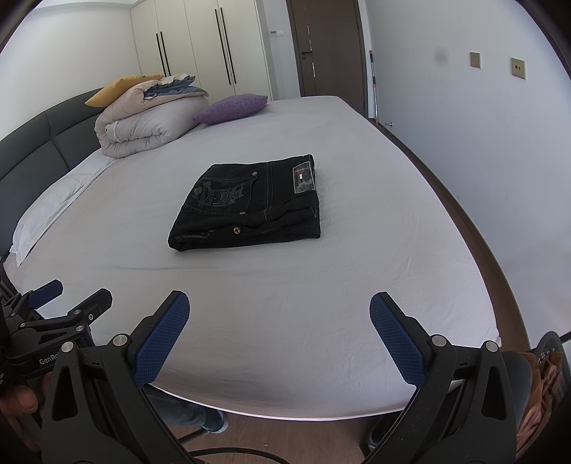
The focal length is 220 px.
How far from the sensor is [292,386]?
18.0cm

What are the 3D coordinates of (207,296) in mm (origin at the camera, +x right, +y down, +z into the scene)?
(-100, 82, 274)

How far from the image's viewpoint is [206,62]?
174.5cm

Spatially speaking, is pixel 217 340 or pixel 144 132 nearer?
pixel 217 340

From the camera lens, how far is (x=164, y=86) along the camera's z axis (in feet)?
3.05

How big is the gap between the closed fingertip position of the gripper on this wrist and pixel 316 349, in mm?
118

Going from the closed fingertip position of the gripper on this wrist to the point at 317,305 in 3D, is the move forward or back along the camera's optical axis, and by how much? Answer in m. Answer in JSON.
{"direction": "forward", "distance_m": 0.117}

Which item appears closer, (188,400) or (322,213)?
(188,400)

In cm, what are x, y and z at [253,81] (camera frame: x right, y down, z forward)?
(-30.9, -160.7, 191.6)

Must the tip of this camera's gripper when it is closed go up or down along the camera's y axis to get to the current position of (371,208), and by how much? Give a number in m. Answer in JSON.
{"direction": "up", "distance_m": 0.082}

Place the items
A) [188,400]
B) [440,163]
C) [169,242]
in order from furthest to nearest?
[440,163] > [169,242] > [188,400]

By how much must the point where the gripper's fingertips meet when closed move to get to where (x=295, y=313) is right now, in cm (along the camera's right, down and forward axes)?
(1.3, 5.4, 11.3)

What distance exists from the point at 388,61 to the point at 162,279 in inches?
99.60

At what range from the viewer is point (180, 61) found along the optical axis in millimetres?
1704

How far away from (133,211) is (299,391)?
0.56 meters

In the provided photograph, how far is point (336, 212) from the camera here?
363 mm

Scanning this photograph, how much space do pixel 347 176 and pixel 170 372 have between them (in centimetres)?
46.2

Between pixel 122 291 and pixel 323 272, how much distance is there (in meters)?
0.33

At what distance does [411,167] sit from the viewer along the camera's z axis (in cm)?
44.5

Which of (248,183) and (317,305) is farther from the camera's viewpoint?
(248,183)

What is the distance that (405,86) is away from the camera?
4.628 feet

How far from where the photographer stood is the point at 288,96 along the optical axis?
2.37 m

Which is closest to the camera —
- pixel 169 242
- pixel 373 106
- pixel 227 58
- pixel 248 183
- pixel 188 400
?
pixel 188 400

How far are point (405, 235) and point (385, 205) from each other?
0.08 metres

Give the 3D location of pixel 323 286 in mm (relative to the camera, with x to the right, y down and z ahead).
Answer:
(51, 63, 265)

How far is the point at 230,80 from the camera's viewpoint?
1905 millimetres

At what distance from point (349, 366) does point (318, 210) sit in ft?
0.76
